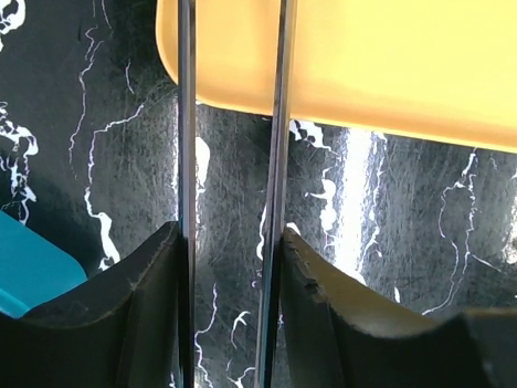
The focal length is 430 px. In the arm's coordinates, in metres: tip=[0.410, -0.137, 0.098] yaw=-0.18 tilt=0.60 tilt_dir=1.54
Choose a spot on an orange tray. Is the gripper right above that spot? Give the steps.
Orange tray: pixel (442, 24)
Going straight down, the gripper lands at: (249, 177)
Gap right in the picture ≈ 0.087 m
Gap up in the picture ≈ 0.078 m
Picture right, in the arm's axes = (cos(yaw), sin(yaw)) = (cos(-0.18), sin(-0.18)) = (0.984, -0.179)
Picture up, in the arm's axes = (-sin(yaw), cos(yaw)) = (0.179, 0.984)
Move = gap right * picture right + gap up * picture up = 0.087 * (0.984, -0.179) + 0.078 * (0.179, 0.984) = (0.100, 0.061) m
Goal = tip + move = (0.410, -0.137) + (0.100, 0.061) = (0.510, -0.076) m
Length of the move = sqrt(0.100^2 + 0.061^2) = 0.117 m
Lined up (within 0.02 m)? 0.117 >= 0.02, so no
